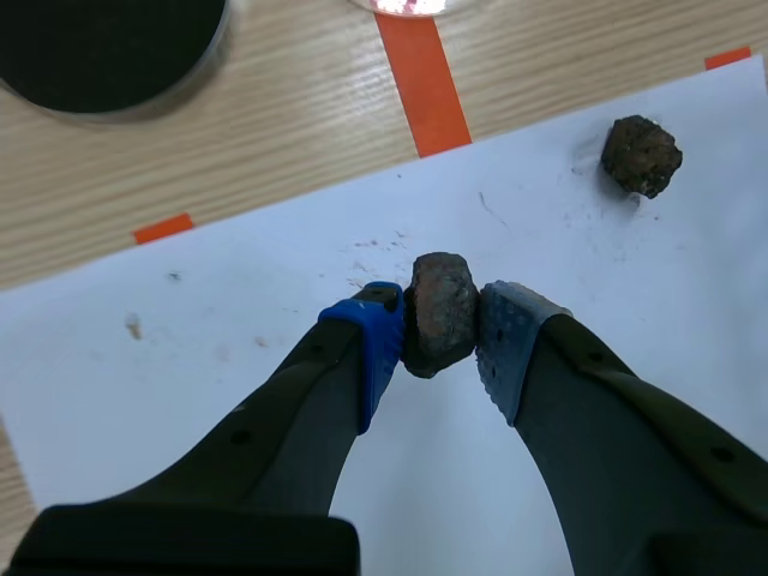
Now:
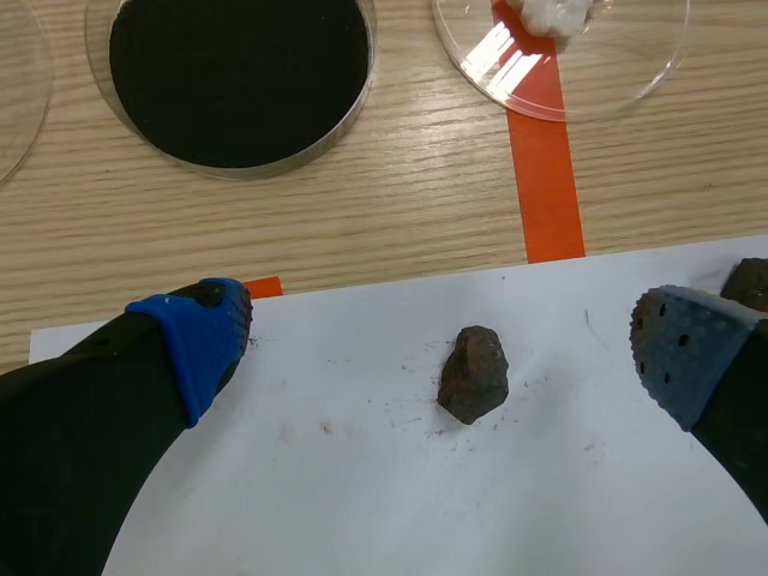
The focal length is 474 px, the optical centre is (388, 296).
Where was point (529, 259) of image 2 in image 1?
[420, 155]
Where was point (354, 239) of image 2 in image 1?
[252, 164]
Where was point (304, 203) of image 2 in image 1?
[197, 137]
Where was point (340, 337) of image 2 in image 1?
[257, 258]
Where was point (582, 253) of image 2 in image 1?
[469, 140]
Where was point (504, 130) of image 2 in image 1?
[376, 34]
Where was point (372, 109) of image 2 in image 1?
[247, 34]
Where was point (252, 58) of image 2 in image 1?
out of view
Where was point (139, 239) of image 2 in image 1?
[45, 199]
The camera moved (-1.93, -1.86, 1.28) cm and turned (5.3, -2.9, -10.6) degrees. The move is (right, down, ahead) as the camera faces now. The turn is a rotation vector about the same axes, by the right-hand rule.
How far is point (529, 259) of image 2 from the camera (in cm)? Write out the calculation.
Same point in image 1: (420, 155)
Lens distortion: small
Without the rotation = (420, 155) rotated by (-5.3, 2.9, 10.6) degrees = (464, 211)
Disparity in x = 464 - 529 = -65 px
Pixels from centre = 464 - 388 = 76 px
Depth = (focal length × move right - pixels from centre × move ahead) / disparity = (474 × (-1.93) - 76 × 1.28) / (-65) = (-914.82 - 97.28) / (-65) = -1012.1 / (-65) = 15.6 cm
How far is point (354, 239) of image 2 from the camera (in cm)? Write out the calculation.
Same point in image 1: (252, 164)
Lens distortion: small
Without the rotation = (252, 164) rotated by (-5.3, 2.9, 10.6) degrees = (302, 192)
Disparity in x = 302 - 354 = -52 px
Pixels from centre = 302 - 388 = -86 px
Depth = (focal length × move right - pixels from centre × move ahead) / disparity = (474 × (-1.93) - (-86) × 1.28) / (-52) = (-914.82 - (-110.08)) / (-52) = -804.74 / (-52) = 15.5 cm
